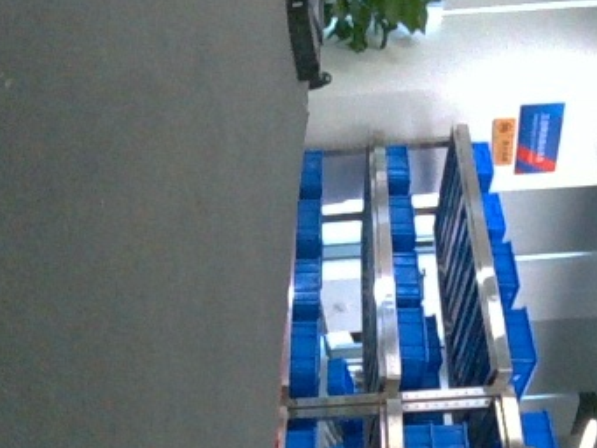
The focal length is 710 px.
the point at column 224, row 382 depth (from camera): 0.677 meters.
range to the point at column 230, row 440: 0.678 meters.
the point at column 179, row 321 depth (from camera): 0.563 meters.
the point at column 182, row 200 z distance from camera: 0.609 meters.
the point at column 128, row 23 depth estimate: 0.525 meters.
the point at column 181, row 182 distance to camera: 0.609 meters.
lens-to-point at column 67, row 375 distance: 0.370 meters.
